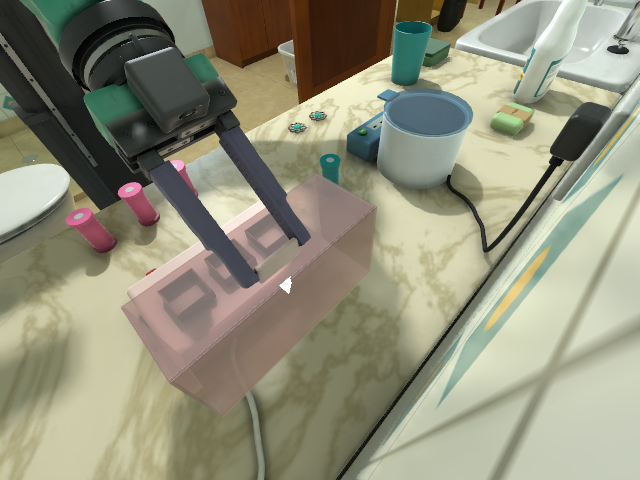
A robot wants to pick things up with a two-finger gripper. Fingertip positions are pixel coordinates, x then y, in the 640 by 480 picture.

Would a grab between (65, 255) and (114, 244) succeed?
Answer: No

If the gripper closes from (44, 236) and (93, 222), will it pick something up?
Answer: No

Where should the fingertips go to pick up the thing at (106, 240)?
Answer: [[74, 242], [110, 220]]

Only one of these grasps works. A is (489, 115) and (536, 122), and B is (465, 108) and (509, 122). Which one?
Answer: A

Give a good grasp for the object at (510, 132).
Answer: [[491, 116], [530, 129]]

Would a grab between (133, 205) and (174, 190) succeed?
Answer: No

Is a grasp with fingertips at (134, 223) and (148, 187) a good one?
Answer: Yes

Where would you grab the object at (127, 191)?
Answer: [[122, 213], [157, 196]]

